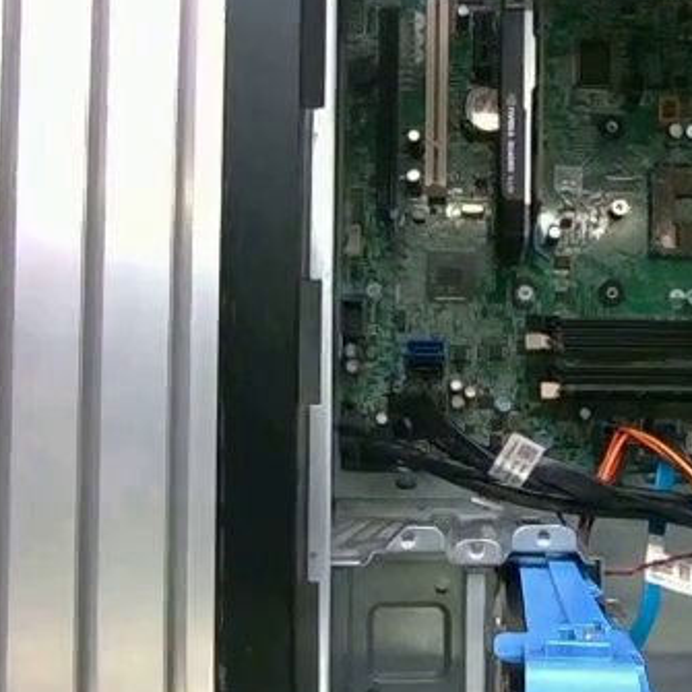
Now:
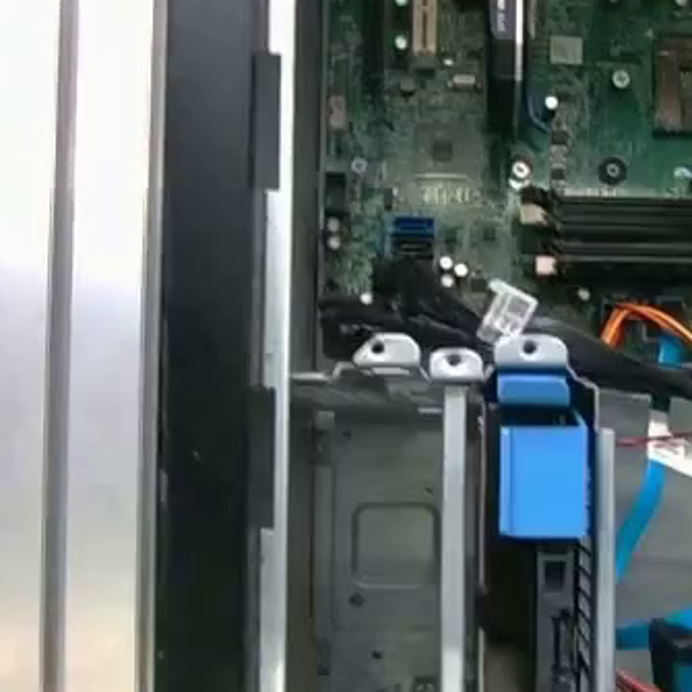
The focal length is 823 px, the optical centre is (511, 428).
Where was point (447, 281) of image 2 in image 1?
[457, 403]
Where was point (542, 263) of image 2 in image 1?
[546, 388]
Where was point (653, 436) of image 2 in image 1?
[651, 562]
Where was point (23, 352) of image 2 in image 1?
[56, 461]
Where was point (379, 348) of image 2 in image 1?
[407, 533]
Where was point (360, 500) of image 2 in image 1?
[375, 600]
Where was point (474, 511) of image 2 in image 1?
[492, 673]
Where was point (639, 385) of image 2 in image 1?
[636, 514]
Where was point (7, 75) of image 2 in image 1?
[39, 198]
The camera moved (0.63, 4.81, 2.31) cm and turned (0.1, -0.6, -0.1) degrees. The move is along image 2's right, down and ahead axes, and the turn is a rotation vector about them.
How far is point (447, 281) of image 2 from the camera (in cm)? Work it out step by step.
Match in image 1: (457, 403)
Lens distortion: small
Without the rotation = (457, 403) rotated by (-0.1, 0.6, 0.1) degrees = (466, 404)
Shift in y = 404 − 281 = 123 px
Pixels from centre = 404 − 428 = -24 px
Depth = (focal length × move down − pixels from centre × move ahead) ÷ shift = (823 × 4.81 − (-24) × 2.31) ÷ 123 = (3958.63 − (-55.44)) ÷ 123 = 4014.07 ÷ 123 = 32.6 cm
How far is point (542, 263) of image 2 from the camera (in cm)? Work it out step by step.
Match in image 1: (546, 388)
Lens distortion: small
Without the rotation = (546, 388) rotated by (-0.1, 0.6, 0.1) degrees = (555, 389)
Shift in y = 389 − 263 = 126 px
Pixels from centre = 389 − 428 = -39 px
Depth = (focal length × move down − pixels from centre × move ahead) ÷ shift = (823 × 4.81 − (-39) × 2.31) ÷ 126 = (3958.63 − (-90.09)) ÷ 126 = 4048.72 ÷ 126 = 32.1 cm
